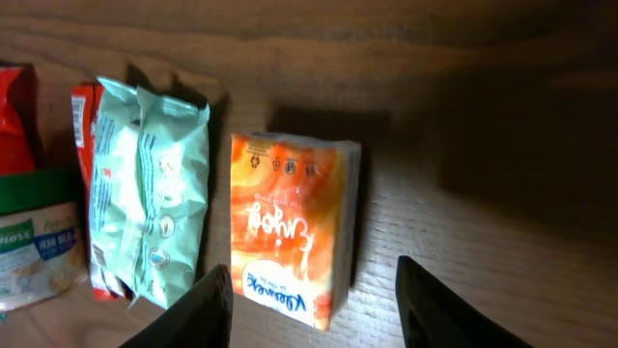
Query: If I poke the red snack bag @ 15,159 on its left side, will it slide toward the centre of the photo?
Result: yes
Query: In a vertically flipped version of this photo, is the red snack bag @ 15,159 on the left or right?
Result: left
